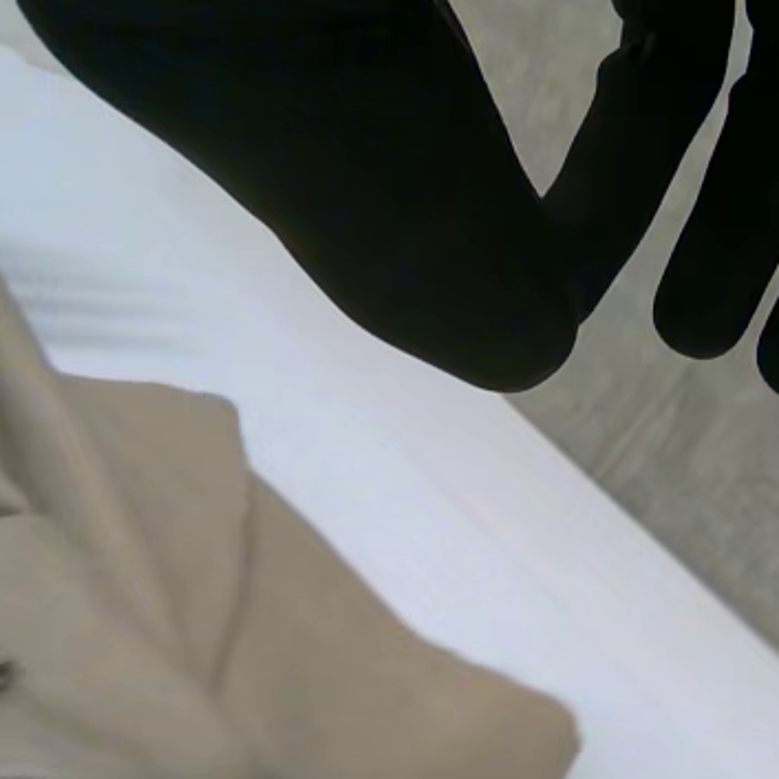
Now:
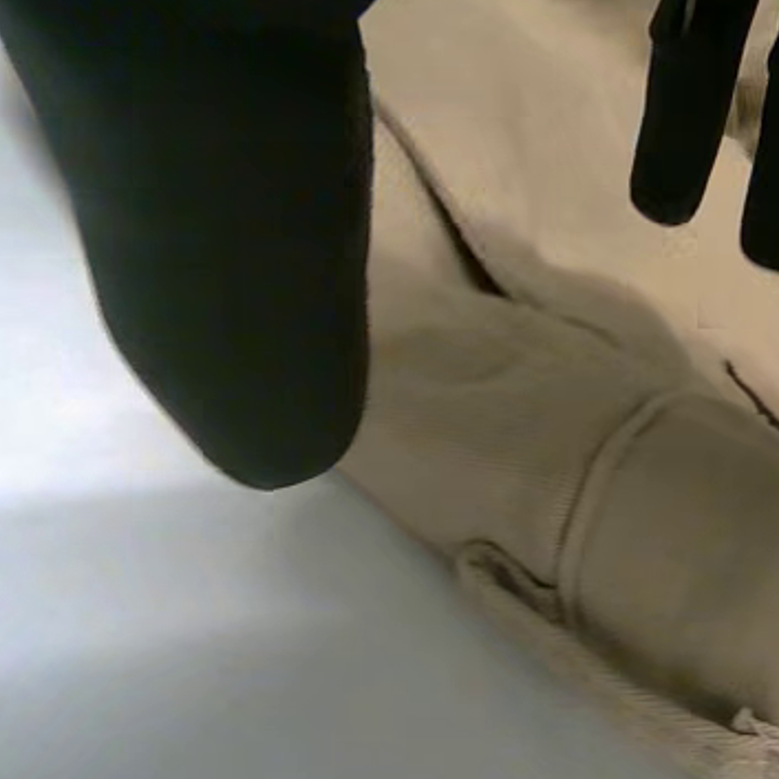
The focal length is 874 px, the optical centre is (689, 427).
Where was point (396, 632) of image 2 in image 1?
out of view
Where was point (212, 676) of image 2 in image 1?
out of view
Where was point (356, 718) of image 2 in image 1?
out of view
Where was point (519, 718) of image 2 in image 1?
out of view
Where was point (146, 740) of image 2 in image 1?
out of view
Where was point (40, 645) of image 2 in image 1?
out of view
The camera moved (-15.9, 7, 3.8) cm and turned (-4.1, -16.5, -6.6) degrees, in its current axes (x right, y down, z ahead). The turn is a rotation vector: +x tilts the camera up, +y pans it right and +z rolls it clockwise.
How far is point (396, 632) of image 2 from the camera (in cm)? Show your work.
Same point in image 1: out of view, so can't triangulate
Depth by eye ≈ 16.3 cm
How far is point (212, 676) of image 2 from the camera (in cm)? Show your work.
Same point in image 1: out of view, so can't triangulate
Depth by eye ≈ 14.3 cm
